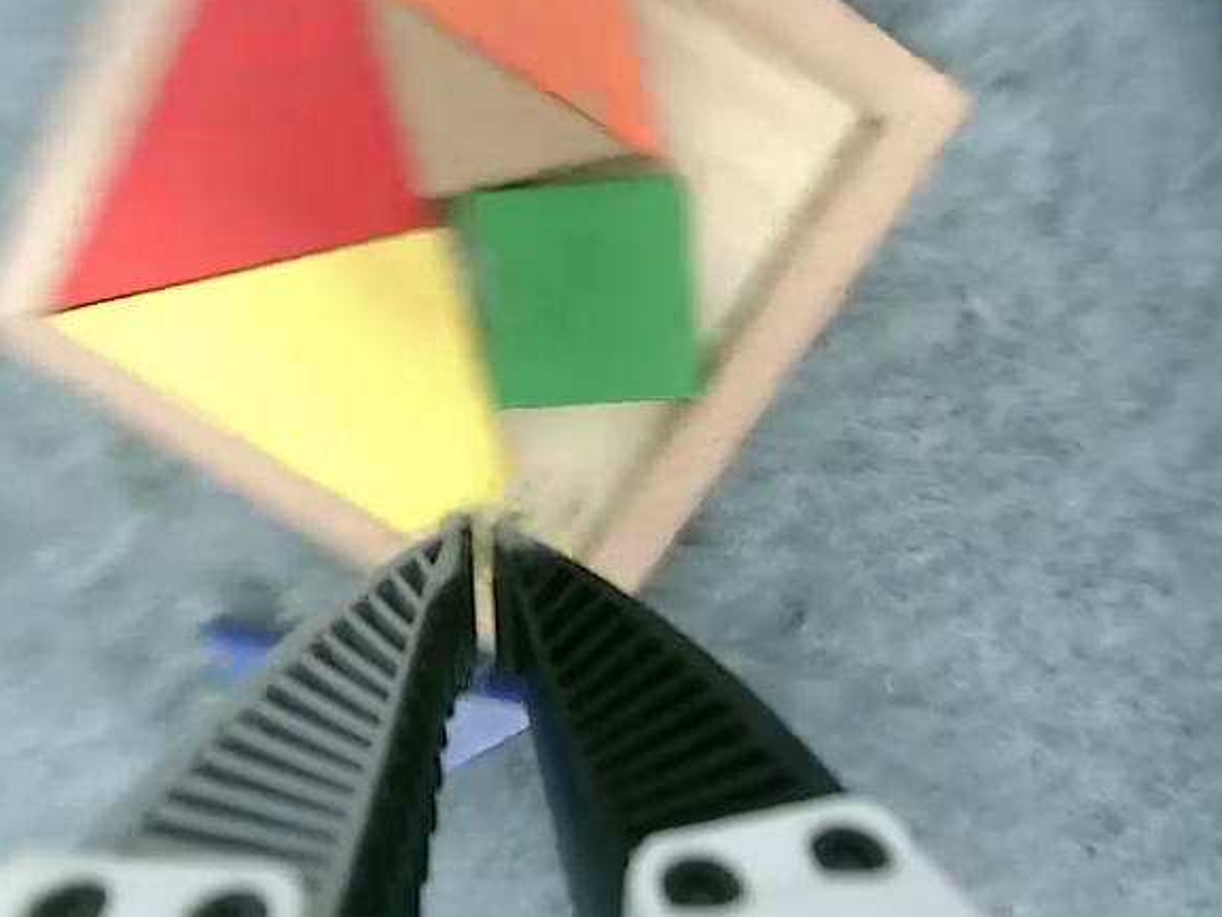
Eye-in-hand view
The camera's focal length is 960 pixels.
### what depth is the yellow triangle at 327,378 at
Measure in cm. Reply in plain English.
The yellow triangle at 327,378 has a depth from the camera of 15.0 cm.

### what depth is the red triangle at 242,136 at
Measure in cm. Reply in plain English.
The red triangle at 242,136 has a depth from the camera of 14.0 cm.

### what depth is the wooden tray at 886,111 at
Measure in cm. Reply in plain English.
The wooden tray at 886,111 has a depth from the camera of 13.5 cm.

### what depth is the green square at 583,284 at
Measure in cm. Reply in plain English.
The green square at 583,284 has a depth from the camera of 14.4 cm.

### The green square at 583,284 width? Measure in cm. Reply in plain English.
Measured across, the green square at 583,284 comes to 3.3 cm.

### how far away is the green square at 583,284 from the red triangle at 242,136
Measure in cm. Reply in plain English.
Taking depth into account, the red triangle at 242,136 and the green square at 583,284 are 5.4 cm apart.

